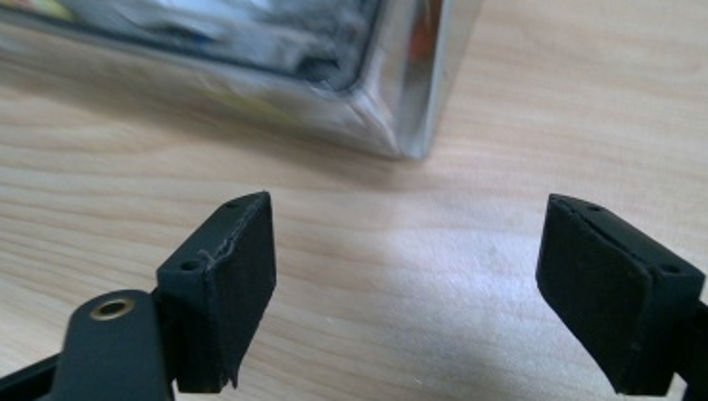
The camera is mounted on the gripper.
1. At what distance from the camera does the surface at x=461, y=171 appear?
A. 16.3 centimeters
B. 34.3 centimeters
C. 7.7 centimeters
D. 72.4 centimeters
A
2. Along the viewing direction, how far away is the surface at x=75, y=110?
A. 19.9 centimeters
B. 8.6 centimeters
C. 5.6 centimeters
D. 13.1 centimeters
A
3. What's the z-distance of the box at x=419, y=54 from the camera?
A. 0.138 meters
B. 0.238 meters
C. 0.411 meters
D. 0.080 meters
A
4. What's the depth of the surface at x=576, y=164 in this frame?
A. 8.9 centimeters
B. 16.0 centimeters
B
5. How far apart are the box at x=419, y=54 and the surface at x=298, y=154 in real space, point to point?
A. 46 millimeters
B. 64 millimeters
B
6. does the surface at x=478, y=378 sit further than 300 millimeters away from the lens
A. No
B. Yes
A
